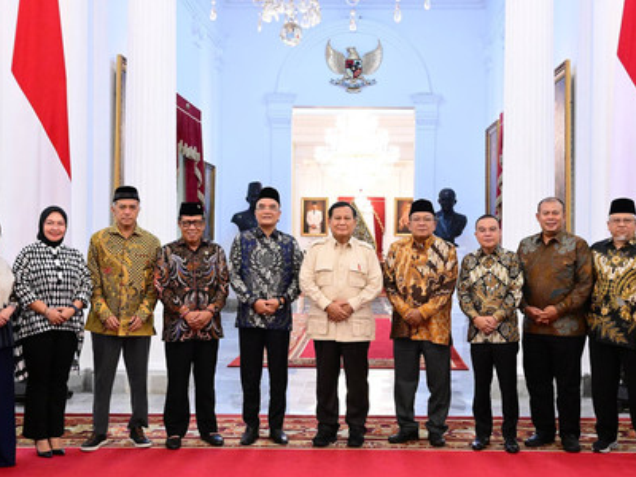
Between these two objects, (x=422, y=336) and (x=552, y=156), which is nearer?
(x=422, y=336)

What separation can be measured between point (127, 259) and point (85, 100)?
2087 mm

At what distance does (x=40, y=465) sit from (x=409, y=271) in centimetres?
221

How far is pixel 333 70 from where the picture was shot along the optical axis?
12849 mm

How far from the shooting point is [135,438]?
14.7ft

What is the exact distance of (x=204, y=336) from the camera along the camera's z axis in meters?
4.48

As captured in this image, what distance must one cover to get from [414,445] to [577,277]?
1309 millimetres

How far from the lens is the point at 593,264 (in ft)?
14.6

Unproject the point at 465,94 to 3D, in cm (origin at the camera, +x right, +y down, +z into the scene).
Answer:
(236, -231, 1279)

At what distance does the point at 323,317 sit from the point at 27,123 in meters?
2.85

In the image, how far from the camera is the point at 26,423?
4291 mm

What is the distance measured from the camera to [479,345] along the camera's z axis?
452 centimetres

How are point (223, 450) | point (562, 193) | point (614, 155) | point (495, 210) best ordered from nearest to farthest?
point (223, 450) < point (614, 155) < point (562, 193) < point (495, 210)

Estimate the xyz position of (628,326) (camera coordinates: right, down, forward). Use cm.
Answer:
(168, 48, 427)

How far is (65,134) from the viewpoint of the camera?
17.9 ft

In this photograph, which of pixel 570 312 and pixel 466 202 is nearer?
pixel 570 312

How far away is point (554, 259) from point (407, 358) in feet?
3.27

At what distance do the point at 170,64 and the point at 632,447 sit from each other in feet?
13.3

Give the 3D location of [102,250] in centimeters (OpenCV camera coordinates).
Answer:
(-121, 7, 452)

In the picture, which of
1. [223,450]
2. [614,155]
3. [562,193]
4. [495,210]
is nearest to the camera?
[223,450]

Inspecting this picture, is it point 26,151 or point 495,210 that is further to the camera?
point 495,210

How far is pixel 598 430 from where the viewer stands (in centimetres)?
442

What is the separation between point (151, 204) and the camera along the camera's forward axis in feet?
19.2
